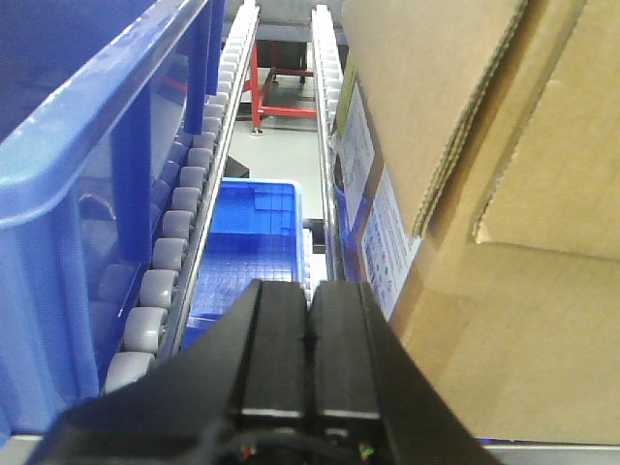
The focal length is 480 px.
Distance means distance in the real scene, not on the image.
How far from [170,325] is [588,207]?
26.1 cm

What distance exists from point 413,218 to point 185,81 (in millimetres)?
321

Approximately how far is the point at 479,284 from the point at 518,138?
0.200ft

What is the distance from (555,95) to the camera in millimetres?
139

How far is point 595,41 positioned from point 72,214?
17.5 cm

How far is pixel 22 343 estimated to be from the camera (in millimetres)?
179

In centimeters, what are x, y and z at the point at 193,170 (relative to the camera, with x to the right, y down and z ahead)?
(-10.3, -3.9, 46.5)

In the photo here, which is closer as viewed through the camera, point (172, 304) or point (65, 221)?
point (65, 221)

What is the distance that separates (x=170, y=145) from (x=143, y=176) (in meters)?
0.114

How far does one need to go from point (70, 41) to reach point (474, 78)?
47.1 cm

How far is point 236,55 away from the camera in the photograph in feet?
2.403

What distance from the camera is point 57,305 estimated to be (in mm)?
191

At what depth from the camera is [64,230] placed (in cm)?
17.3

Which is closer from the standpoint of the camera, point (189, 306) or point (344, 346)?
point (344, 346)

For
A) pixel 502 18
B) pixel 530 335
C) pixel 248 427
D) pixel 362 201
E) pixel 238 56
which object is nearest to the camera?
pixel 248 427

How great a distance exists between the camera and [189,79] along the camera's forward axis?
1.478ft

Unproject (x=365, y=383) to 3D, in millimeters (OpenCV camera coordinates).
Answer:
(10, 27, 76)

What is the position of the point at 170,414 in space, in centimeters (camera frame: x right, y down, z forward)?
(-1.7, 2.6, 6.1)

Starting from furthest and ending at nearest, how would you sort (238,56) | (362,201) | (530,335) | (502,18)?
(238,56), (362,201), (530,335), (502,18)

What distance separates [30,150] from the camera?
0.138 meters

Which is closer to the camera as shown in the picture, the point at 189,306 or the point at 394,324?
the point at 394,324

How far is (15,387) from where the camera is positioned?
20.3 centimetres

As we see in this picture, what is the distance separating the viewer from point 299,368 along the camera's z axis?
8.1 cm
